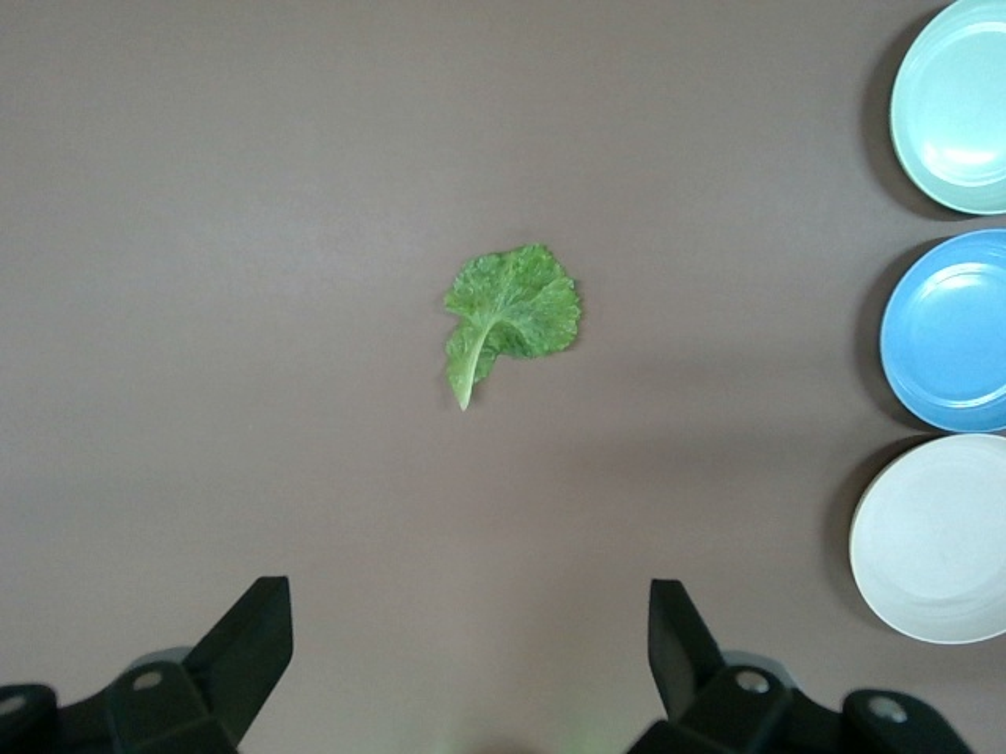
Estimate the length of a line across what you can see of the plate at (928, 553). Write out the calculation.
Physical size ~ 21.0 cm
Edge pixels: (928, 442), (928, 640)
Apparent size = 640 - 442 = 198 px
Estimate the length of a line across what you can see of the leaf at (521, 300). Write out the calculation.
Physical size ~ 13.9 cm
Edge pixels: (445, 347), (566, 274)
Apparent size = sqrt((566 - 445)**2 + (347 - 274)**2) = 141 px
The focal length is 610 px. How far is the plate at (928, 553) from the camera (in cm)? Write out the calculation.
Depth = focal length * physical size / apparent size = 610 * 21.0 / 198 = 64.7 cm
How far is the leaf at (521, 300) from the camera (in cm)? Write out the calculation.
Depth = focal length * physical size / apparent size = 610 * 13.9 / 141 = 60.1 cm
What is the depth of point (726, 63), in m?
0.573
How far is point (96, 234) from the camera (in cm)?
59.9
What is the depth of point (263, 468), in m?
0.633
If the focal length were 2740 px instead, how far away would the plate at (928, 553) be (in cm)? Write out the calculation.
Depth = focal length * physical size / apparent size = 2740 * 21.0 / 198 = 290.6 cm
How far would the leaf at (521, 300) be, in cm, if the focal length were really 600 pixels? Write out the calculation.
Depth = focal length * physical size / apparent size = 600 * 13.9 / 141 = 59.1 cm
